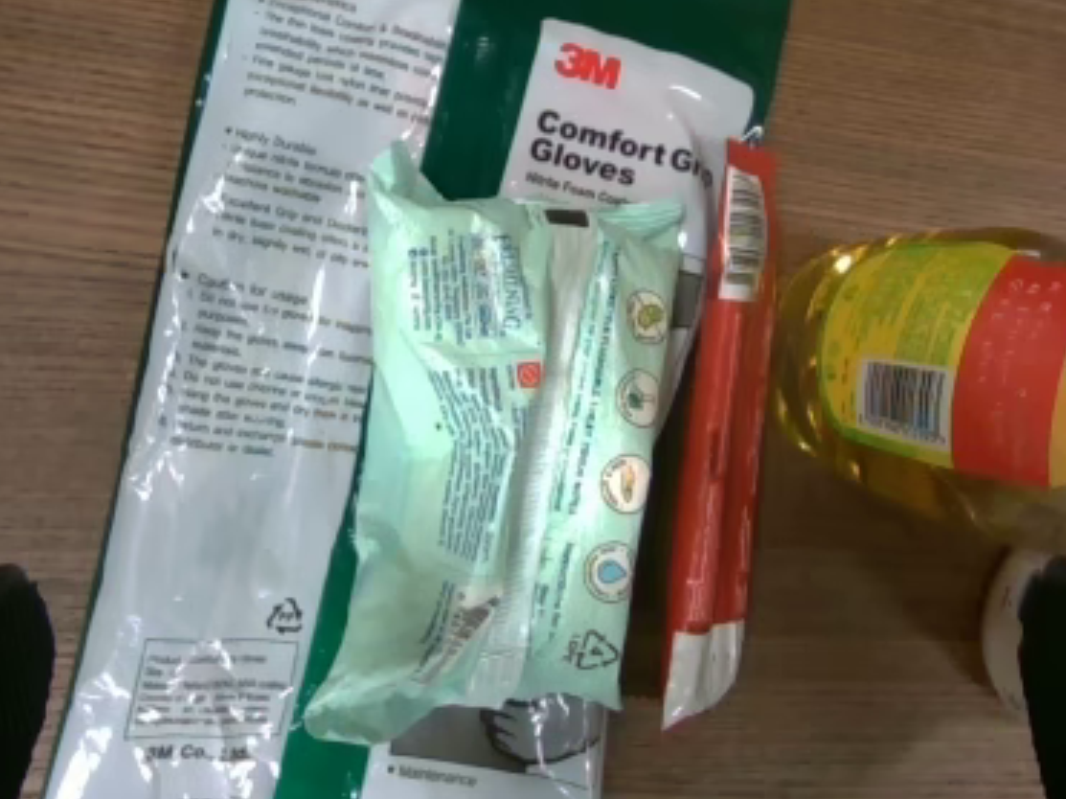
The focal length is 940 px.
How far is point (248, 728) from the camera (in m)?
0.209
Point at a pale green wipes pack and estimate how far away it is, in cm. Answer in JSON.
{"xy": [524, 285], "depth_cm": 19.5}
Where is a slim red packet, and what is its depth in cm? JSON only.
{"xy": [716, 501], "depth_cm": 23.2}
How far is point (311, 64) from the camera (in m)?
0.211
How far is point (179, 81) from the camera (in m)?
0.218
